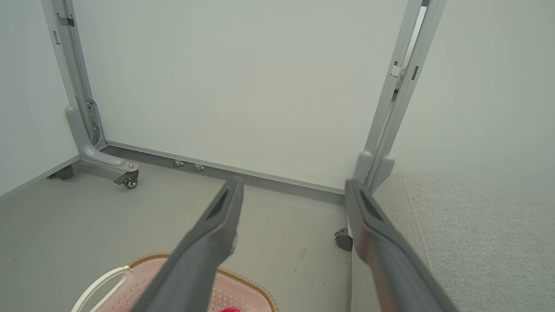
point (486, 81) observed depth: 24.8 inches
point (444, 118) observed depth: 27.2 inches
point (538, 6) observed depth: 21.2 inches
point (362, 41) observed depth: 26.0 inches
